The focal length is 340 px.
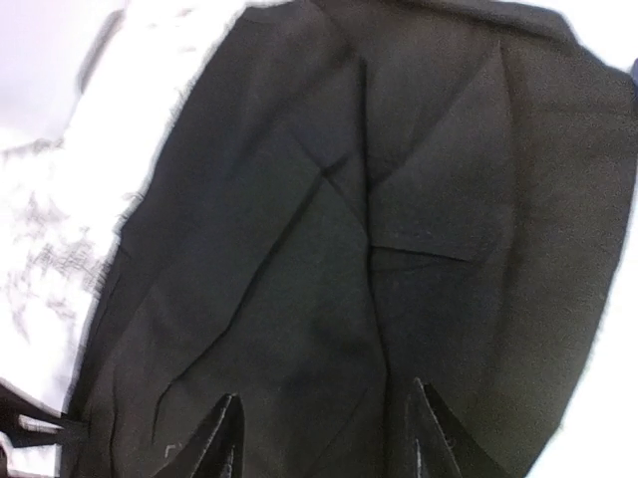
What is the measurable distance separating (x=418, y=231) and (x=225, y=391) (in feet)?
0.416

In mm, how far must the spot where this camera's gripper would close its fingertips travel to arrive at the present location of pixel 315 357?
61

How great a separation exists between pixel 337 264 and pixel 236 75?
0.144m

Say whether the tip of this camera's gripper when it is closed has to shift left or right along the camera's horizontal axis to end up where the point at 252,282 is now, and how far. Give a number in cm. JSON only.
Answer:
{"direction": "left", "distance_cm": 3.1}

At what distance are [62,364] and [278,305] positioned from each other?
0.208 metres

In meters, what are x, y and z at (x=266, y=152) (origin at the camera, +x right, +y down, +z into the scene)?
(-0.025, -0.047, 0.187)

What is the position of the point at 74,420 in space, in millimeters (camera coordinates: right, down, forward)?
(-173, 135, 185)

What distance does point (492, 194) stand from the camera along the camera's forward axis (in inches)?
5.59

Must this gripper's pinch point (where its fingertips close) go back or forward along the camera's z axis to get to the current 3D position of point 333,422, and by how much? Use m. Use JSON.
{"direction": "forward", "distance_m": 0.049}

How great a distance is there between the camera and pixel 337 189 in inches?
6.63

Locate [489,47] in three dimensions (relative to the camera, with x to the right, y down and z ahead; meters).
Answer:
(0.101, -0.107, 0.155)

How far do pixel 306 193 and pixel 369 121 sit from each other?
0.050 metres

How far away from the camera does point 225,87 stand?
20.9 centimetres

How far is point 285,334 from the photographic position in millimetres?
162

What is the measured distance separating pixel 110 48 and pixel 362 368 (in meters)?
0.380

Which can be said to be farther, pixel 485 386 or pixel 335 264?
pixel 335 264

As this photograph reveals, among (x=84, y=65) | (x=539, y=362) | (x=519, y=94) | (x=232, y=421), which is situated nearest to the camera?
(x=232, y=421)

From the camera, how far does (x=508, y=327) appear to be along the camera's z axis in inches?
5.08

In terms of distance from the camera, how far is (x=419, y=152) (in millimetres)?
158

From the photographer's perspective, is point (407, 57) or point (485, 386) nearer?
point (485, 386)

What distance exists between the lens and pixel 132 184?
0.726ft

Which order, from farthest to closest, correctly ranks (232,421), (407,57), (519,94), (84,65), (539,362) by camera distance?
(84,65)
(407,57)
(519,94)
(539,362)
(232,421)

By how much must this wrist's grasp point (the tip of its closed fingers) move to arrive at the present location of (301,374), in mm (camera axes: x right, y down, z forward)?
(-6, 14, 61)

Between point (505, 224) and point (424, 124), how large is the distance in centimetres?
6.3

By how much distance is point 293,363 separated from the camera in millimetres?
157

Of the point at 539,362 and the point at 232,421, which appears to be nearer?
the point at 232,421

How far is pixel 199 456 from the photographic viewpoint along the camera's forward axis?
64 millimetres
